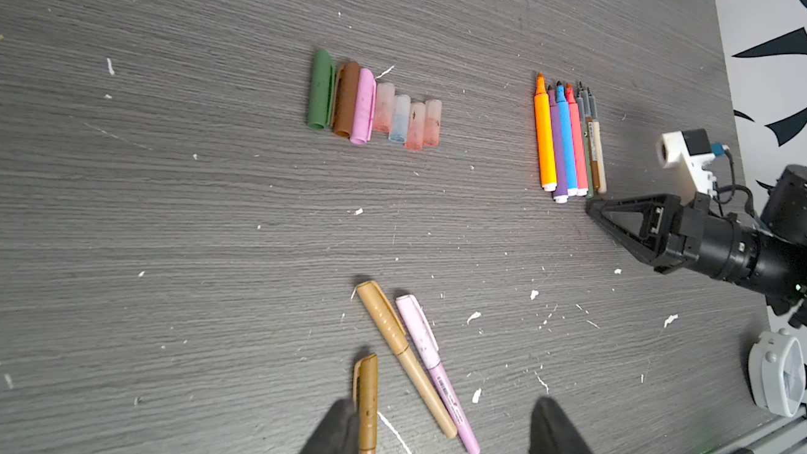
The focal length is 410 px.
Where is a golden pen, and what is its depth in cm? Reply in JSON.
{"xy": [371, 293], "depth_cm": 30.7}
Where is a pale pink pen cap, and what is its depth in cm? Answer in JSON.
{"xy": [367, 86], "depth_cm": 33.2}
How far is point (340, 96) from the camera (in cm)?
32.3
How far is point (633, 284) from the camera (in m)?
0.49
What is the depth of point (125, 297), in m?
0.24
